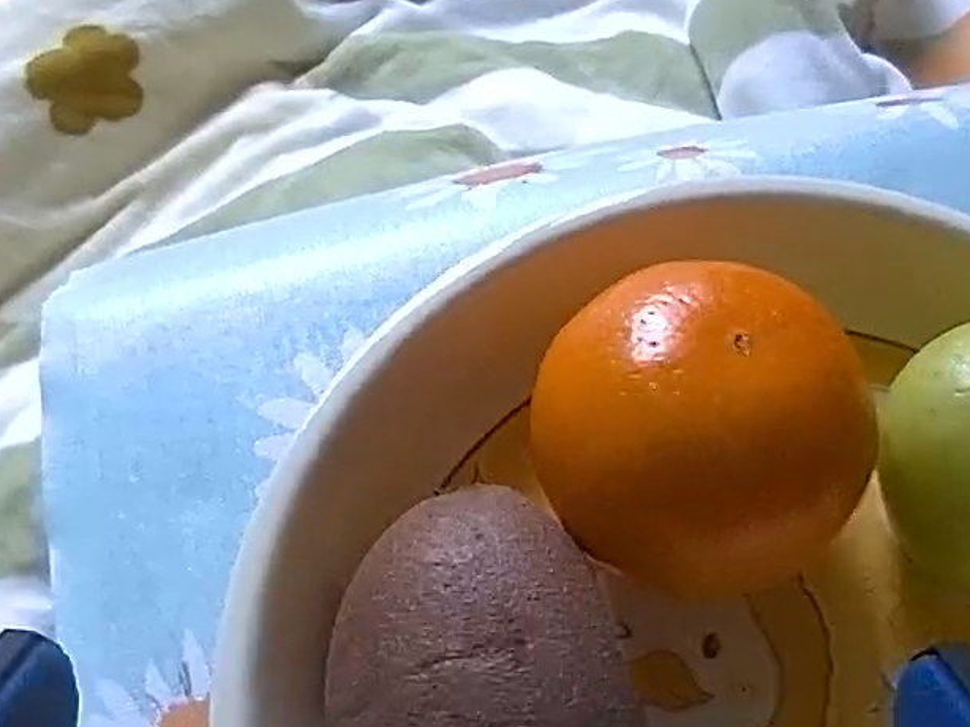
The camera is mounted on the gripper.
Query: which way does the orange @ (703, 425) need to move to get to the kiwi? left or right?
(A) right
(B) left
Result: B
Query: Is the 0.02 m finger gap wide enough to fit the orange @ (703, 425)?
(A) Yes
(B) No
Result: B
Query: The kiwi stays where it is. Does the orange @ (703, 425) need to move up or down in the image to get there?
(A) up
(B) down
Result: B
